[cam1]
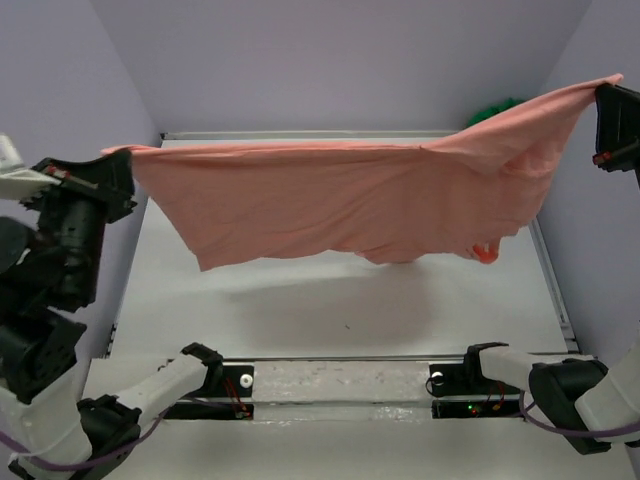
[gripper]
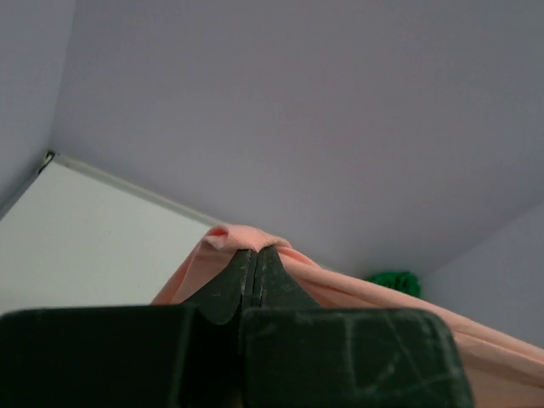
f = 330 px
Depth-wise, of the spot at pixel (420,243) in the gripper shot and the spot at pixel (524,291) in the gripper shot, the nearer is the spot at pixel (524,291) in the gripper shot.
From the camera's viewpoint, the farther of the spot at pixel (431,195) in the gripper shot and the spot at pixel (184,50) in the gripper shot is the spot at pixel (431,195) in the gripper shot.
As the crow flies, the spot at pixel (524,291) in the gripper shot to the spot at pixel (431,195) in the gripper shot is 35 centimeters.
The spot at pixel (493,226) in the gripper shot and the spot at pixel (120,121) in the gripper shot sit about 105 centimeters from each other.
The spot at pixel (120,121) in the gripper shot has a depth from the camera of 75 centimeters.
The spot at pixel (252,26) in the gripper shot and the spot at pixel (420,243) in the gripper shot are 78 centimeters apart.
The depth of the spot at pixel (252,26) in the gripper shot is 61 centimeters.
